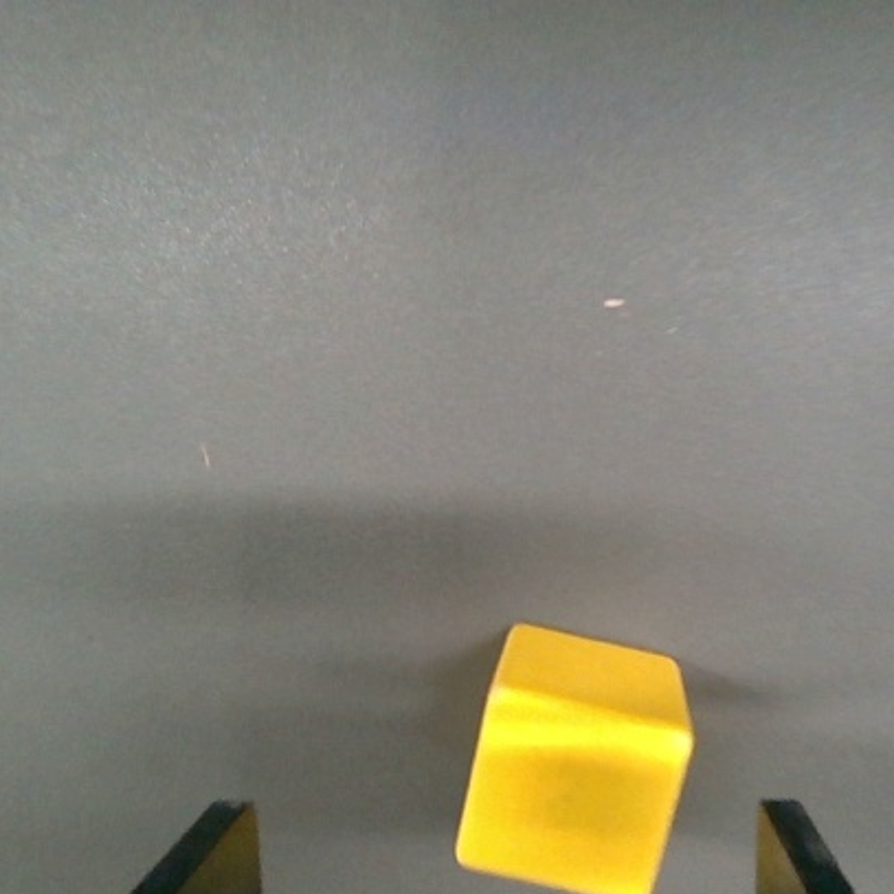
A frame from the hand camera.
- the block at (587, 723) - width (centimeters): 4.8
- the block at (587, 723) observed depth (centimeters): 19.8
